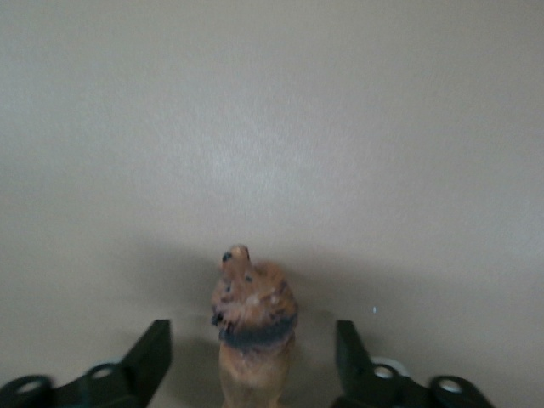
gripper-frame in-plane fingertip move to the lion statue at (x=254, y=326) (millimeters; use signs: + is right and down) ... 3, -23
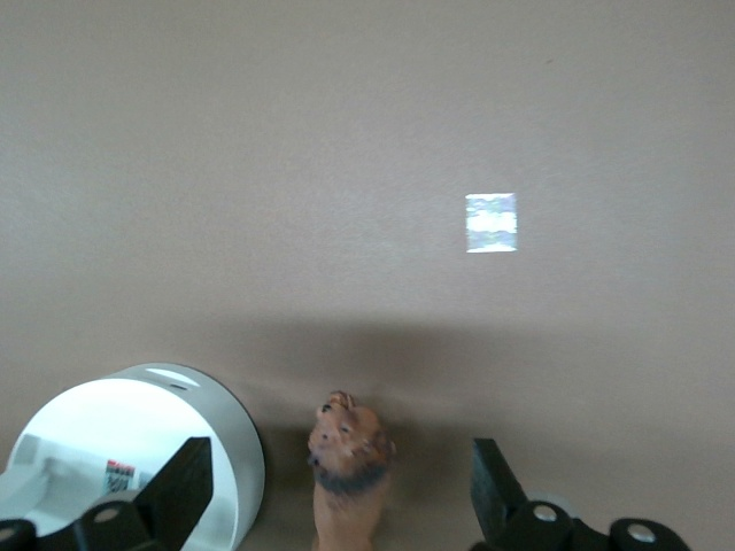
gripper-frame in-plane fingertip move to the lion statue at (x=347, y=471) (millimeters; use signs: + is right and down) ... 1, 9
